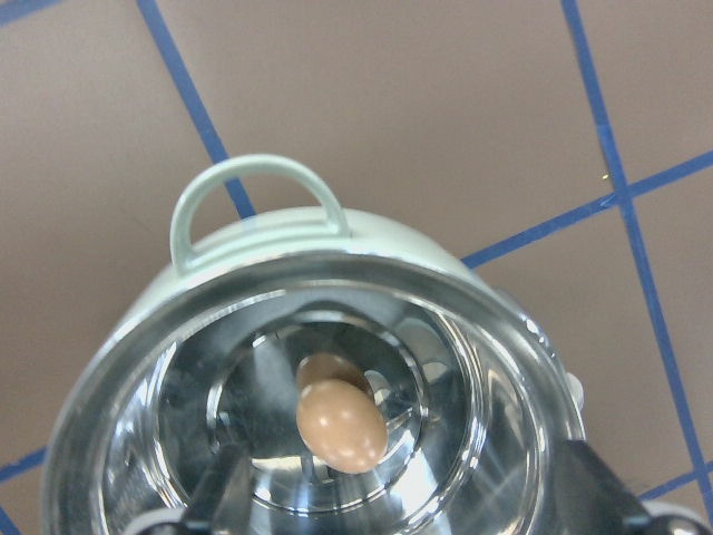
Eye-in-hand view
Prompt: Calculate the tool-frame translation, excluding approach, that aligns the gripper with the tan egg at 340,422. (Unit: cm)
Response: left by 2.2 centimetres, down by 3.2 centimetres

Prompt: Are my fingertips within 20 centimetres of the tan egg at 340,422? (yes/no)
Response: yes

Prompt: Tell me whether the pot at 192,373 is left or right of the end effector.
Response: left

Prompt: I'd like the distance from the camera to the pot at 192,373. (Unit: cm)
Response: 29.0 centimetres

